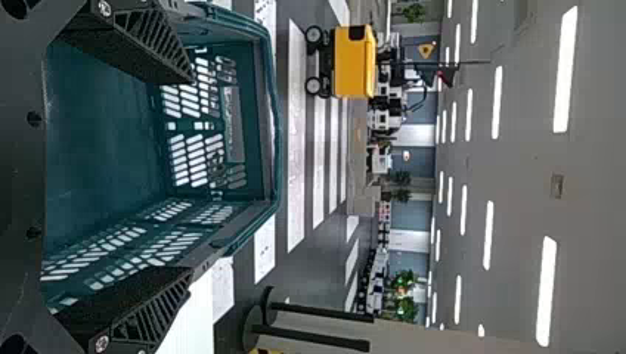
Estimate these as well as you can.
From the viewpoint of this photo, the point at (391, 86) is nine hundred forty centimetres away.
Measured from the camera, the point at (561, 239) is three hundred twenty-five centimetres away.
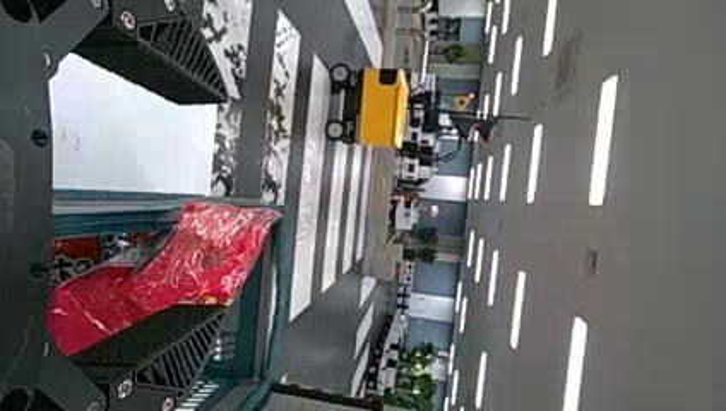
From the viewpoint of this photo, the point at (375, 213) is seven hundred three centimetres away.
Measured from the camera, the point at (459, 178) is one thousand four hundred one centimetres away.
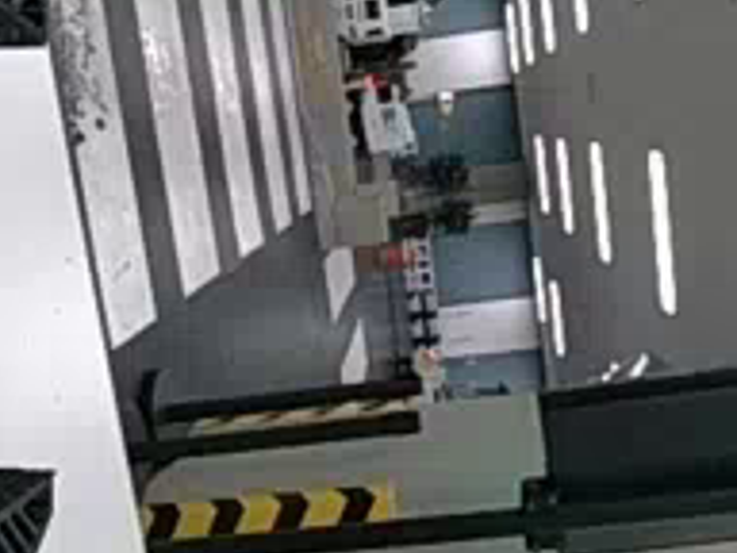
From the viewpoint of this photo, the point at (593, 397) is one hundred sixty-two centimetres away.
Measured from the camera, the point at (500, 74) is one thousand two hundred twelve centimetres away.
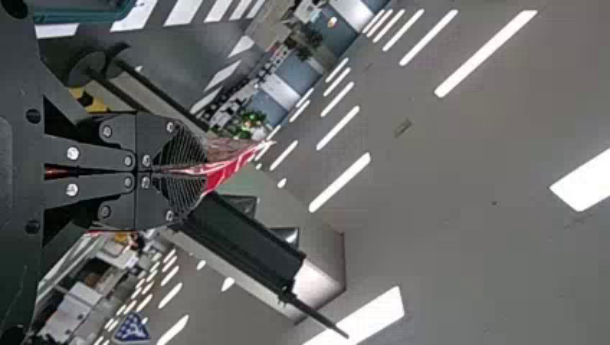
From the viewpoint of this photo, the point at (261, 329) is three hundred sixty-two centimetres away.
Measured from the camera, the point at (305, 299) is two hundred ninety-one centimetres away.
